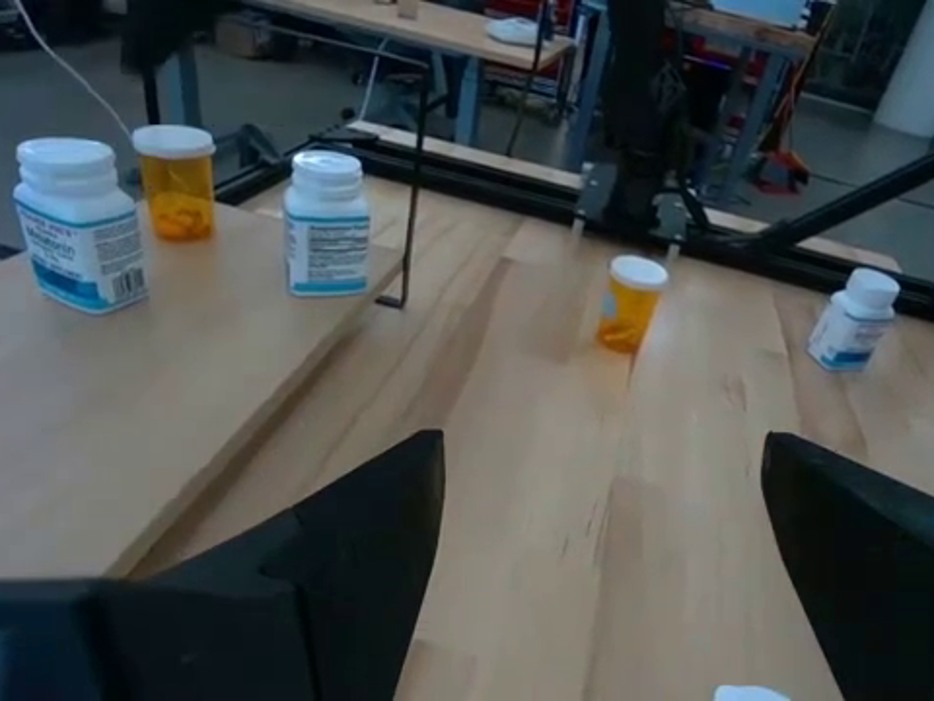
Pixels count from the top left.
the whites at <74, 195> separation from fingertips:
33.3 centimeters.
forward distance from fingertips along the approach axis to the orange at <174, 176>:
32.0 centimeters.
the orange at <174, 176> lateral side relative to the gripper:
Left.
